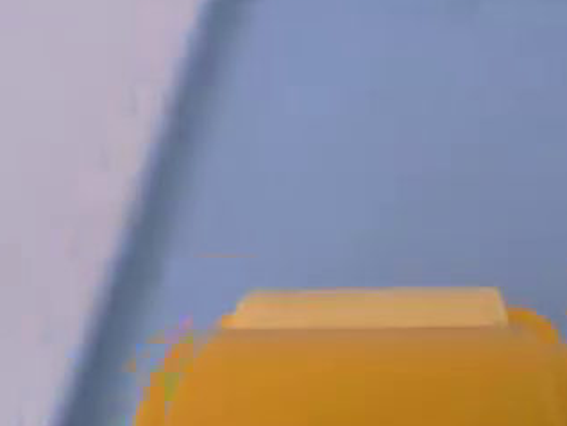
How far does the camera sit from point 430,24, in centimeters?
About 18 centimetres
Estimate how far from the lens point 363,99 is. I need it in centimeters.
About 18 centimetres
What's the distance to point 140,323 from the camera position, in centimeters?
About 16 centimetres
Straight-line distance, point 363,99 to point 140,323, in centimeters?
About 8 centimetres
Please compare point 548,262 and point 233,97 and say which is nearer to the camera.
Point 548,262
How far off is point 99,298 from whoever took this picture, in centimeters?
About 17 centimetres
